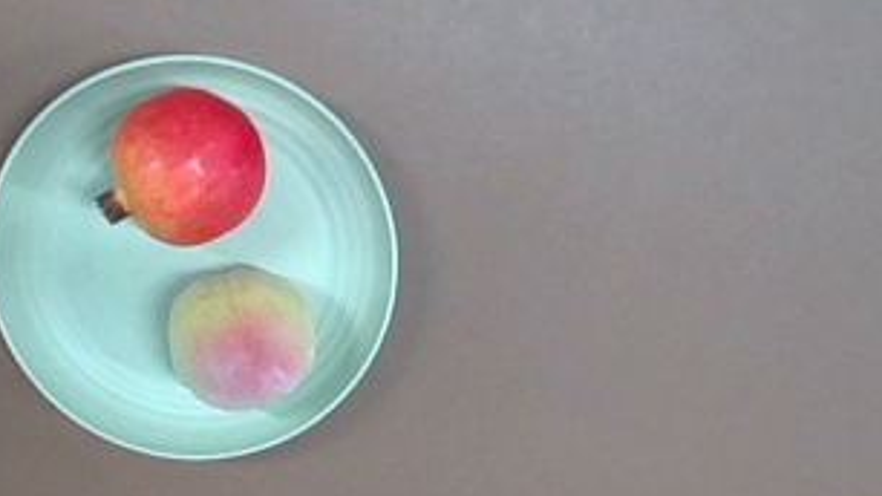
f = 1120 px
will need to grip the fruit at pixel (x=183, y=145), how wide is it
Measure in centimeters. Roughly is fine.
8 centimeters
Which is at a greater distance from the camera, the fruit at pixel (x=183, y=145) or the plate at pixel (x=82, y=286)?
The plate
